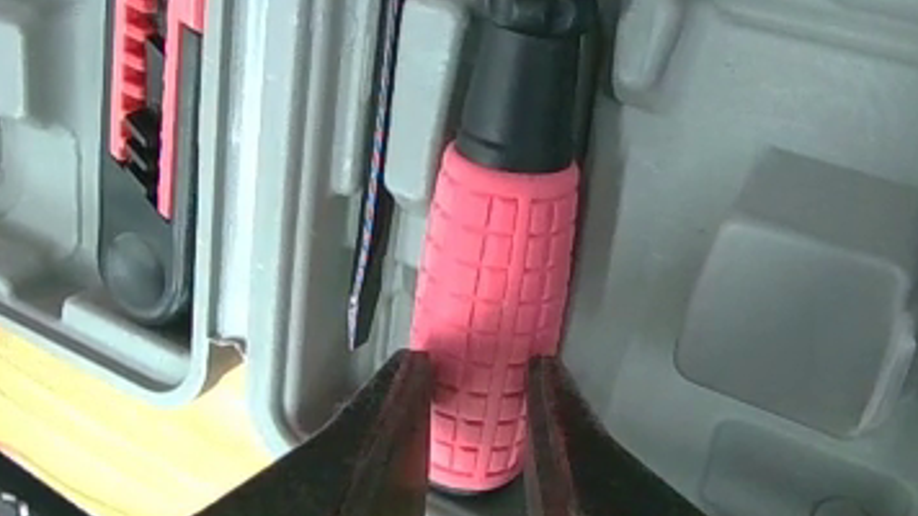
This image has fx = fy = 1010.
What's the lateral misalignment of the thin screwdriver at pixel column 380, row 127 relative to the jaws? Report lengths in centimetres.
Left by 1.4 cm.

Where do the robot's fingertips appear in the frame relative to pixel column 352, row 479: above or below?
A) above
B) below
A

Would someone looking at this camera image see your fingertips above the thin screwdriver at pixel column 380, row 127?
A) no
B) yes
A

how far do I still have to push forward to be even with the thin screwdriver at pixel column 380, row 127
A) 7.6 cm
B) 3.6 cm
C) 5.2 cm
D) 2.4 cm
D

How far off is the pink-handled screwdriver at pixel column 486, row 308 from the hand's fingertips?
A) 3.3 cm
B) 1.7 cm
B

